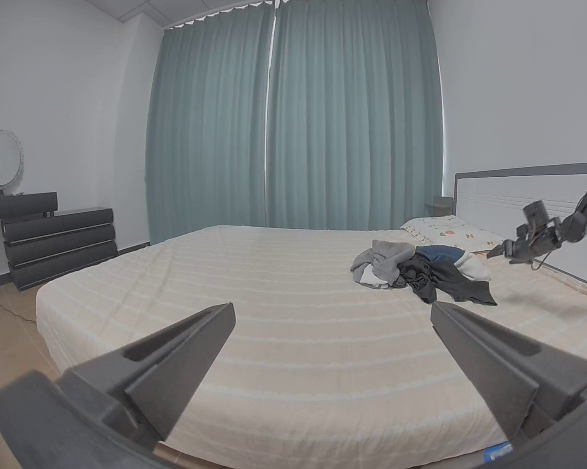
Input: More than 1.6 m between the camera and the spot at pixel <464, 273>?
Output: no
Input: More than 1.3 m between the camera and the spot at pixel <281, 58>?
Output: yes
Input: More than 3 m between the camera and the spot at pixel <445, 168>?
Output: no
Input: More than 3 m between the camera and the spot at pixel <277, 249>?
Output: no
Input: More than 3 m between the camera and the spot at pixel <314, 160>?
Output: no
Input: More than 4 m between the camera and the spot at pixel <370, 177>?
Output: no
